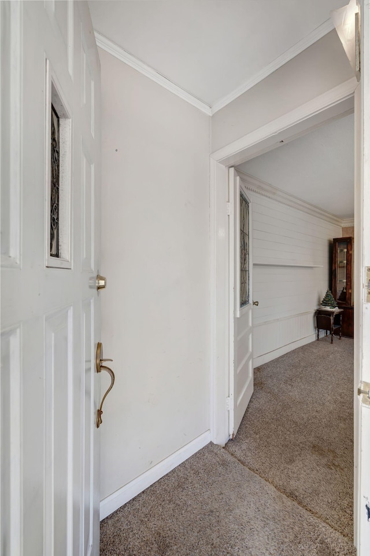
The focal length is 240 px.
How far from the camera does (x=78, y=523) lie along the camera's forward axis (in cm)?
64

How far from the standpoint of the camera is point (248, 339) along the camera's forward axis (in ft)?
8.14

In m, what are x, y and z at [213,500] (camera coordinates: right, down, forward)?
(0.16, 1.27, 1.36)

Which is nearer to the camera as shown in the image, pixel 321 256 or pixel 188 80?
pixel 188 80

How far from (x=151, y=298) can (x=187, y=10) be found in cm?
145

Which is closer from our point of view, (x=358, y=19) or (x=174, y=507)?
(x=358, y=19)

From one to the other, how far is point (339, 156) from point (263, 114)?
1.67 m

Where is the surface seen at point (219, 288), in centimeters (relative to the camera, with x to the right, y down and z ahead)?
(27, 8, 184)

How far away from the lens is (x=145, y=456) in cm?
146

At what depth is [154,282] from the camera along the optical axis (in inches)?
59.3

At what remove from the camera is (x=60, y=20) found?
0.50 m

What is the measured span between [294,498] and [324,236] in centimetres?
498

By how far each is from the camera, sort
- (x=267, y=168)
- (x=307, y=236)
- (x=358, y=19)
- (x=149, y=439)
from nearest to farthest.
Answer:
(x=358, y=19) → (x=149, y=439) → (x=267, y=168) → (x=307, y=236)

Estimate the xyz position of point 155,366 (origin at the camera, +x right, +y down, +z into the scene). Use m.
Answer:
(-0.19, 0.56, 1.52)

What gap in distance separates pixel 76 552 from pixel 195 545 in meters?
0.85

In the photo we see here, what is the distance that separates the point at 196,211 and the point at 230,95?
0.81 m

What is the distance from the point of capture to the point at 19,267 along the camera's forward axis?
12.7 inches

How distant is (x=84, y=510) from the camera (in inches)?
28.0

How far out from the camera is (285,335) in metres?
3.99

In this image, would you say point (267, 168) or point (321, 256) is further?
point (321, 256)

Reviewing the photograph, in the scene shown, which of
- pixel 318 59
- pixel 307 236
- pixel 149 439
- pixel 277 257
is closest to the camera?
pixel 318 59

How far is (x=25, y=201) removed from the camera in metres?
0.34

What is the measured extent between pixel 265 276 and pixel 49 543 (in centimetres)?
350
